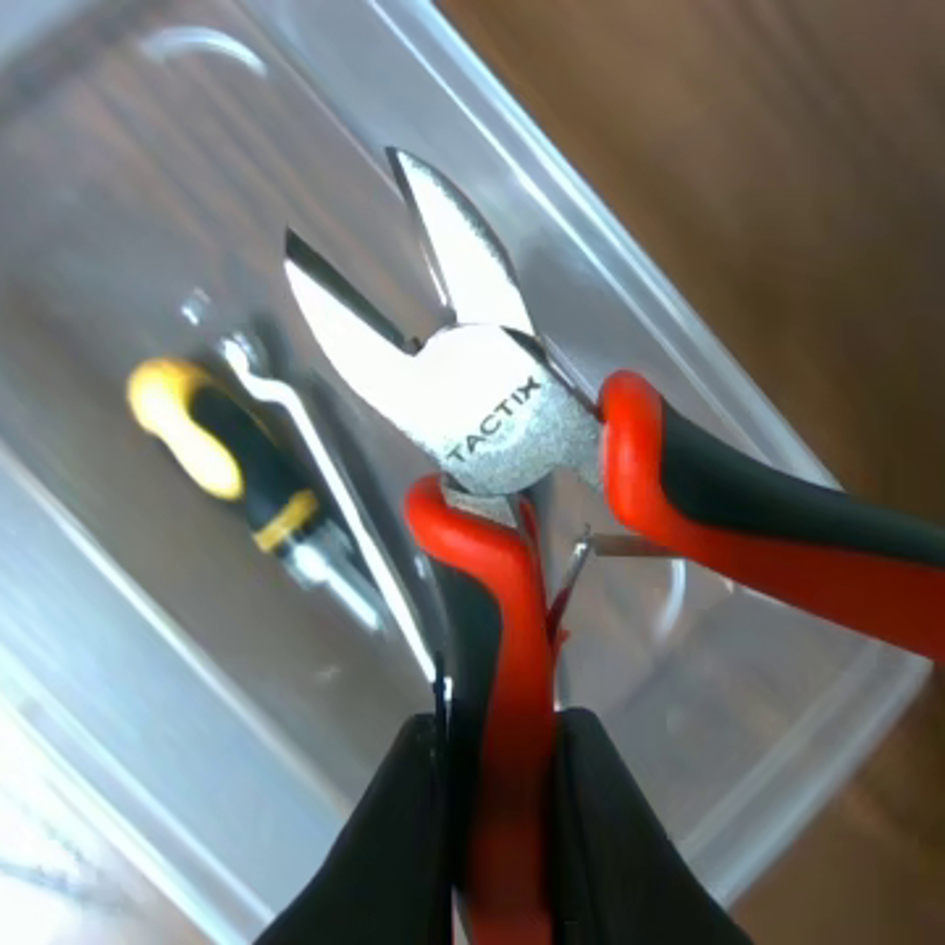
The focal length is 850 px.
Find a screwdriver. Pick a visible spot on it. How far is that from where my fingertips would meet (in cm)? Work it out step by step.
Where the fingertips would meet: at (489, 781), depth: about 9.5 cm
Screwdriver: at (192, 416), depth: about 26.9 cm
Forward = object depth - fingertip depth = 26.9 - 9.5 = 17.4 cm
Right of the fingertips: about -9.4 cm
Down from the fingertips: about -5.2 cm
Total distance = sqrt(forward^2 + right^2 + down^2) = sqrt(17.4^2 + (-9.4)^2 + (-5.2)^2) = 20.4 cm
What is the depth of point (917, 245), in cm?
33.3
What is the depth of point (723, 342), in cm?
32.1
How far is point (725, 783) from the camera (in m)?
0.320
